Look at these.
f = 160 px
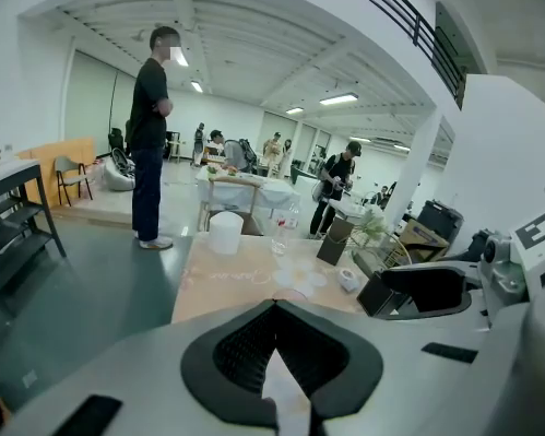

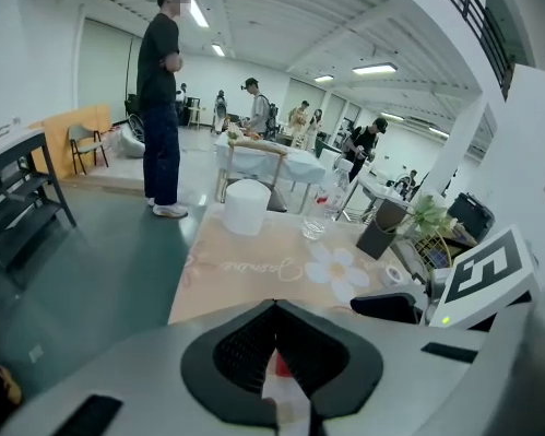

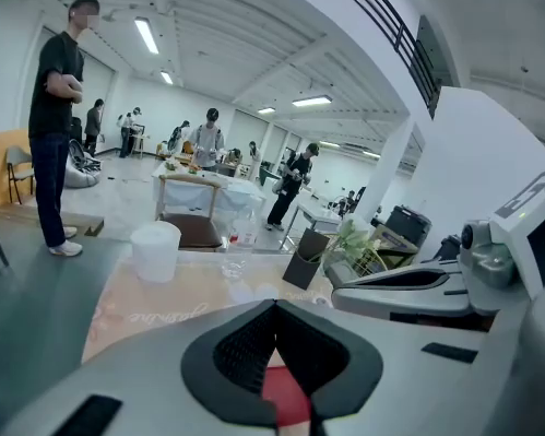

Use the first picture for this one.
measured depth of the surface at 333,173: 7.3 feet
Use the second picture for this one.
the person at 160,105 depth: 2.5 feet
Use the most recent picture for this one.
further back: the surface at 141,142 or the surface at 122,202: The surface at 141,142
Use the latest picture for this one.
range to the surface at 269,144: 16.3 feet
